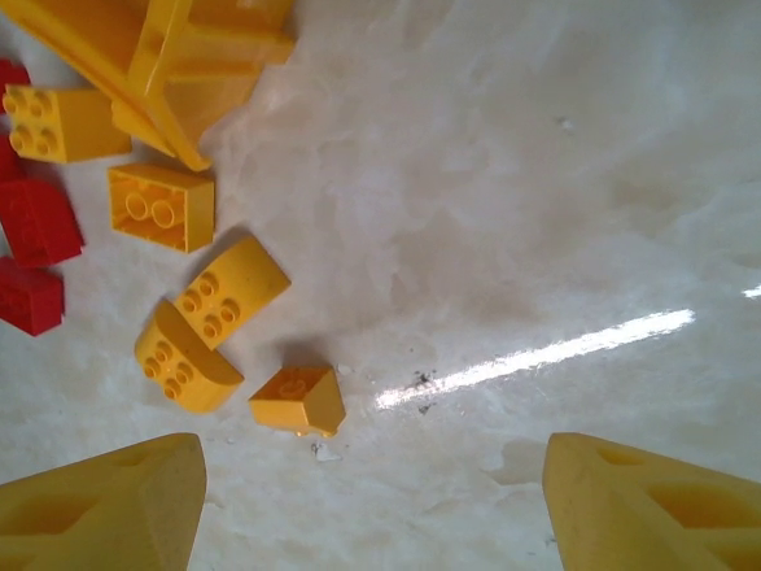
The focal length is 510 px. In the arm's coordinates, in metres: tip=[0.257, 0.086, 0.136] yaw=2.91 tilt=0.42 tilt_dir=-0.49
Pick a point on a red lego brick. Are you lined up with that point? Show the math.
Red lego brick: pixel (26, 297)
Spot straight below the gripper: (499, 251)
Offset right in the picture ≈ -0.267 m
Offset up in the picture ≈ -0.053 m
Picture right, in the arm's axes = (cos(yaw), sin(yaw)) = (cos(2.91), sin(2.91)) = (-0.973, 0.230)
Picture up, in the arm's axes = (-sin(yaw), cos(yaw)) = (-0.230, -0.973)
Move = offset right × picture right + offset up × picture up = -0.267 × (-0.973, 0.230) + (-0.053) × (-0.230, -0.973) = (0.272, -0.010) m
Goal = tip + move = (0.257, 0.086) + (0.272, -0.010) = (0.529, 0.076) m
Distance to move = √(0.272² + (-0.010)²) = 0.272 m
Lined up (within 0.02 m)? 0.272 ≥ 0.02, so no
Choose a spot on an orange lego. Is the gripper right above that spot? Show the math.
Orange lego: pixel (193, 375)
Spot straight below the gripper: (499, 251)
Offset right in the picture ≈ -0.150 m
Offset up in the picture ≈ -0.080 m
Picture right, in the arm's axes = (cos(yaw), sin(yaw)) = (cos(2.91), sin(2.91)) = (-0.973, 0.230)
Picture up, in the arm's axes = (-sin(yaw), cos(yaw)) = (-0.230, -0.973)
Move = offset right × picture right + offset up × picture up = -0.150 × (-0.973, 0.230) + (-0.080) × (-0.230, -0.973) = (0.164, 0.043) m
Goal = tip + move = (0.257, 0.086) + (0.164, 0.043) = (0.421, 0.129) m
Distance to move = √(0.164² + 0.043²) = 0.170 m
Lined up (within 0.02 m)? 0.170 ≥ 0.02, so no
